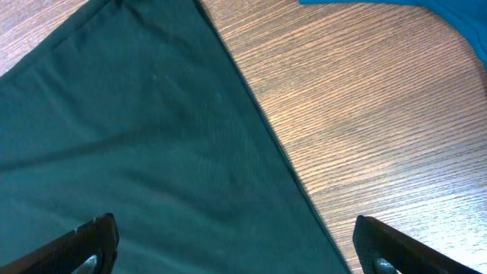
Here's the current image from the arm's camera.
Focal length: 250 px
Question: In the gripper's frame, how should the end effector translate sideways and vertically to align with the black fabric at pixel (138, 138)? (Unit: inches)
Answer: 4.2 inches left, then 1.4 inches down

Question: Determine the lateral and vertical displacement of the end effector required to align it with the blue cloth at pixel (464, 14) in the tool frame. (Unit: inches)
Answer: 6.5 inches right, then 3.1 inches up

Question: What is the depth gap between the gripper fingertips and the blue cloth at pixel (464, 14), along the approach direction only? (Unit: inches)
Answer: 5.2 inches

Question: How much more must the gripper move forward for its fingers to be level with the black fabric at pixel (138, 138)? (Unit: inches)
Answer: 6.1 inches

